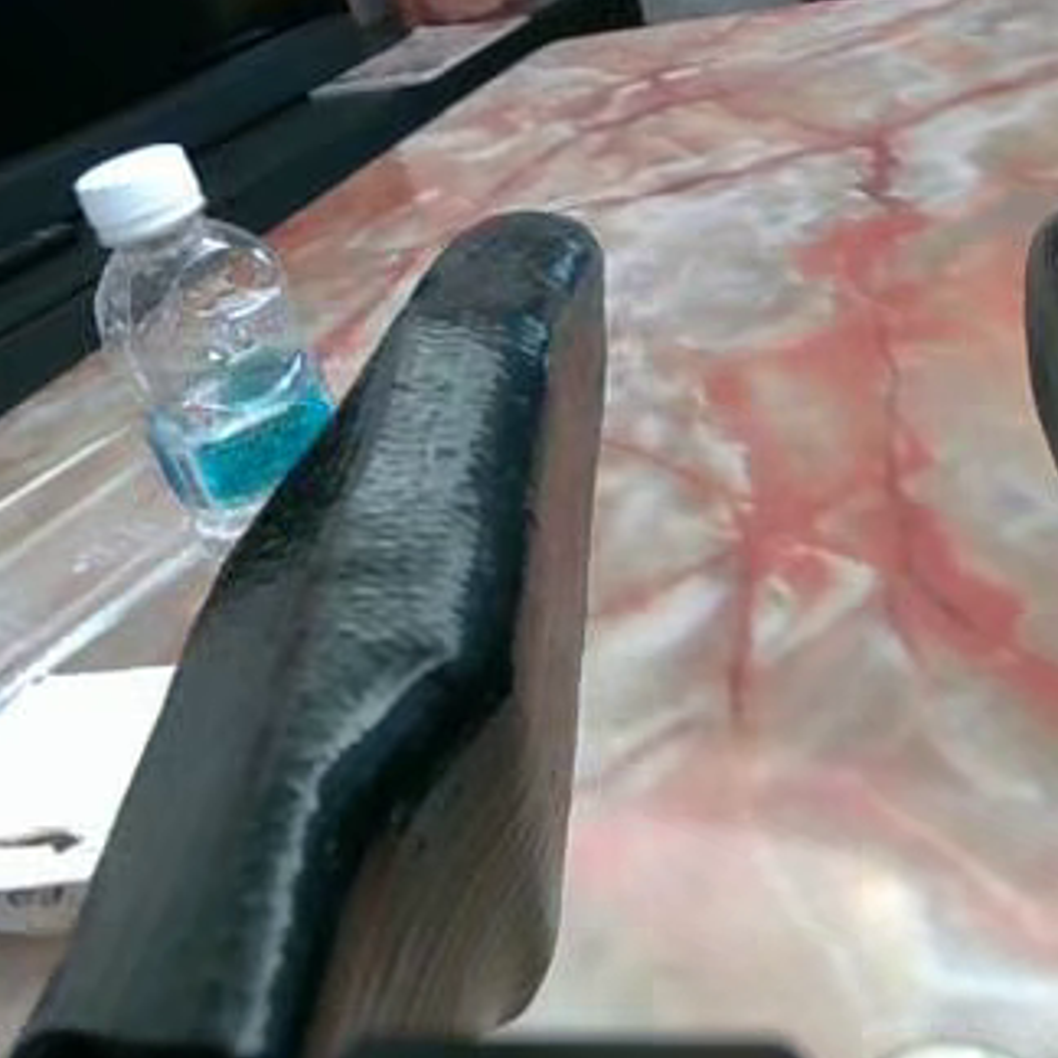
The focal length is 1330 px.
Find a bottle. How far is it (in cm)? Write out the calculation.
Location: (191, 302)
Endpoints: (126, 369), (289, 295)
Apparent size = sqrt((289 - 126)**2 + (369 - 295)**2) = 179 px
Real size ~ 4.8 cm
Depth = focal length * real size / apparent size = 1330 * 4.8 / 179 = 35.7 cm
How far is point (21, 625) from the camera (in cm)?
42.8
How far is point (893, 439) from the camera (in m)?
0.40
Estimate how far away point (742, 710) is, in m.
0.31
